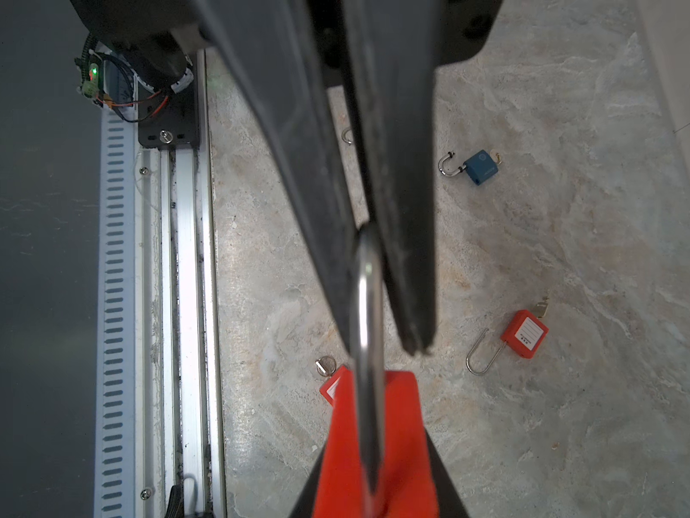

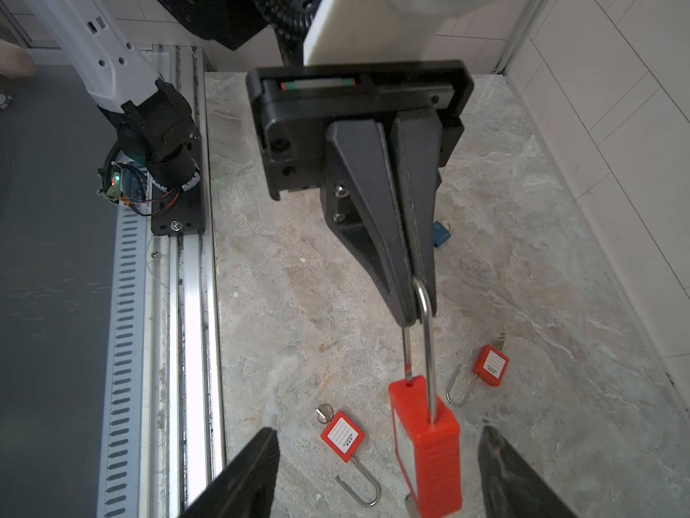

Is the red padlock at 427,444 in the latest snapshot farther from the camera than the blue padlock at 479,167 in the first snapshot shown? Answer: No.
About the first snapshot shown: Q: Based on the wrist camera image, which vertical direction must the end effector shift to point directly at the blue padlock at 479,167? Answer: up
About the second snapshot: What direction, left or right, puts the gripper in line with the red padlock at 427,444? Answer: right
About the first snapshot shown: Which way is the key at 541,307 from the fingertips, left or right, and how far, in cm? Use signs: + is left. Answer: -23.3
